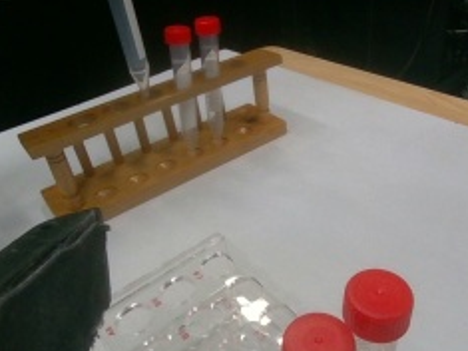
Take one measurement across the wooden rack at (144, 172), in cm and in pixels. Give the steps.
Actual span ≈ 21.7 cm
Edge pixels: (55, 179), (267, 103)
Apparent span = sqrt((267 - 55)^2 + (179 - 103)^2) = 225 px
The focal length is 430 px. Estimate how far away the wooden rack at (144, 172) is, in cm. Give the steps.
Distance from the camera = focal length * actual span / apparent span = 430 * 21.7 / 225 = 41.5 cm
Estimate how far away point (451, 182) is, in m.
0.379
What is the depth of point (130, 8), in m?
0.316
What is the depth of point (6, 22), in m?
0.961
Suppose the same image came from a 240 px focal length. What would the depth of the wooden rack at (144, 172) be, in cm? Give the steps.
Distance from the camera = focal length * actual span / apparent span = 240 * 21.7 / 225 = 23.1 cm
